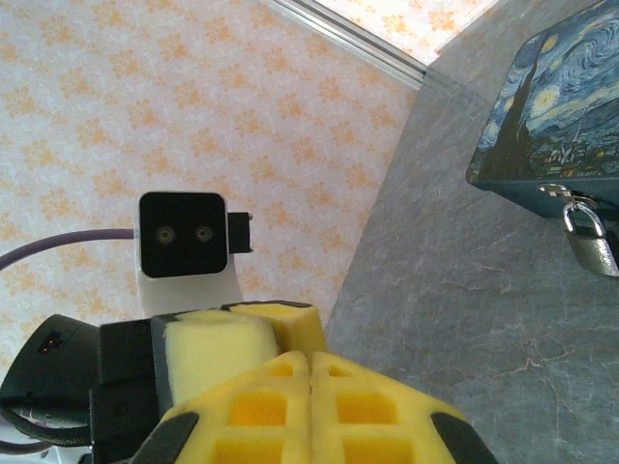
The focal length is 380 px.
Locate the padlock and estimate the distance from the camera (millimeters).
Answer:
[592,246], 237 millimeters

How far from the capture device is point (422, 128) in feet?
2.121

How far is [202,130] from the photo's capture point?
0.725m

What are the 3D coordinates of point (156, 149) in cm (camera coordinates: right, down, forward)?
(-29.4, -14.9, 70.5)

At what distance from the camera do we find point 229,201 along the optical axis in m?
0.734

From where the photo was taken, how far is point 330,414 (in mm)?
64

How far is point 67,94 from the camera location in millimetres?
671

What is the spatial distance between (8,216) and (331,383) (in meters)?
0.785

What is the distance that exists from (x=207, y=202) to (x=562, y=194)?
21.4cm

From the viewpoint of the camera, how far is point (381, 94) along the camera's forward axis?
2.660 ft

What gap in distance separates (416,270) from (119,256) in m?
0.529

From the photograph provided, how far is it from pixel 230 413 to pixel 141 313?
2.327 ft

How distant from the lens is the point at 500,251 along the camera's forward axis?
0.347m

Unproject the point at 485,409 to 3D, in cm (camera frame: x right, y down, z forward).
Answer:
(13.3, 14.1, 29.1)

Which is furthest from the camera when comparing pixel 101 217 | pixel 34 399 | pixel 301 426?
pixel 101 217

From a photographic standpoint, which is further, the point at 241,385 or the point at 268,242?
the point at 268,242

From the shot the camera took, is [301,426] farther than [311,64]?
No

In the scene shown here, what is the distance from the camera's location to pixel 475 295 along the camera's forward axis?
354mm
